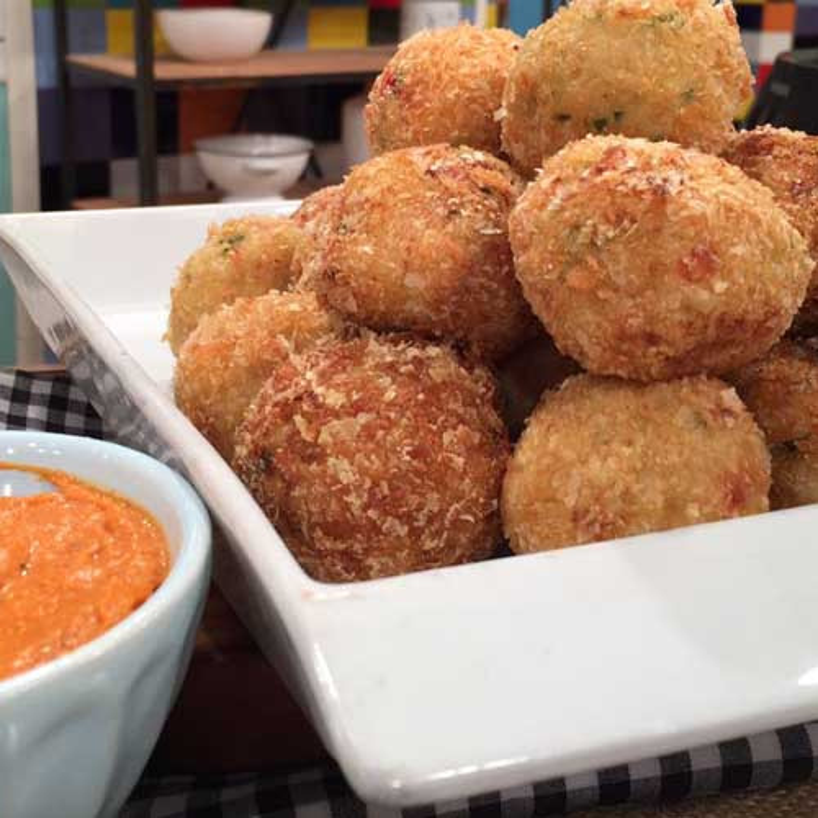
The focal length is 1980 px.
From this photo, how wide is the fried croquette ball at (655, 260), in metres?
0.054

